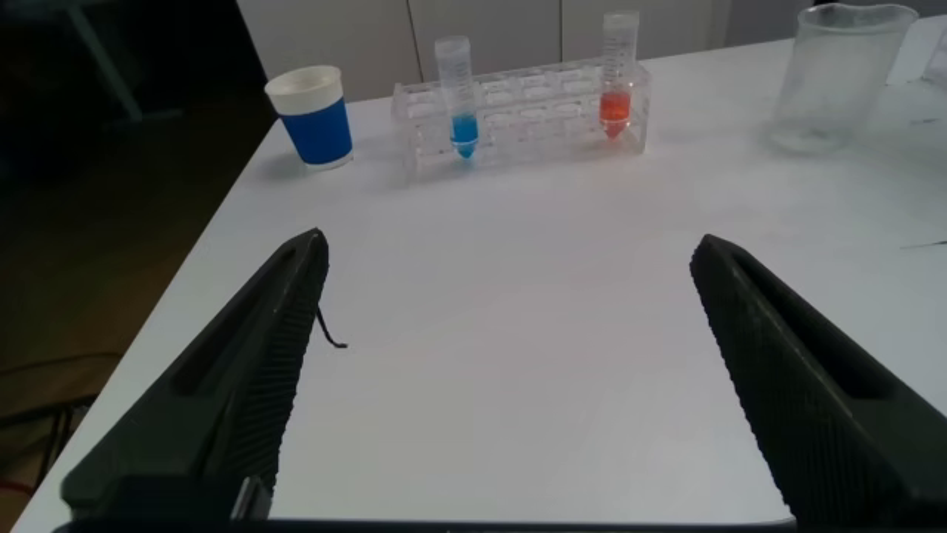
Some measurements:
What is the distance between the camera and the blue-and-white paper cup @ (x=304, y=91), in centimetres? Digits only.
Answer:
45.9
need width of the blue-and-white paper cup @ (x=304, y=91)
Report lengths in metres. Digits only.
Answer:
0.063
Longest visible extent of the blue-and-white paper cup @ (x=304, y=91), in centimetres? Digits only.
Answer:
10.7
